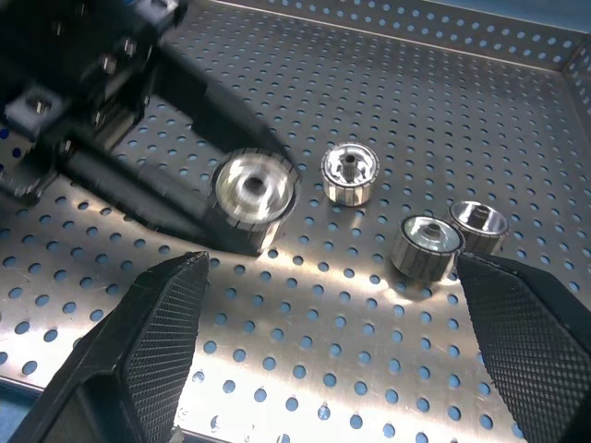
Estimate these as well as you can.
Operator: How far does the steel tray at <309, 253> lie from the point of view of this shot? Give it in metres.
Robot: 0.226m
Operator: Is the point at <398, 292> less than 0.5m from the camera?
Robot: Yes
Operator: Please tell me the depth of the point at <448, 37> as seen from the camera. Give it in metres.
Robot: 0.386m
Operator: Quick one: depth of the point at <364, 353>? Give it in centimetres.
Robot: 19.1cm
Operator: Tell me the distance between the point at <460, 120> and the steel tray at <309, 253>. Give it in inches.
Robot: 7.8in
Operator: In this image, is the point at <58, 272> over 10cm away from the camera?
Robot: Yes
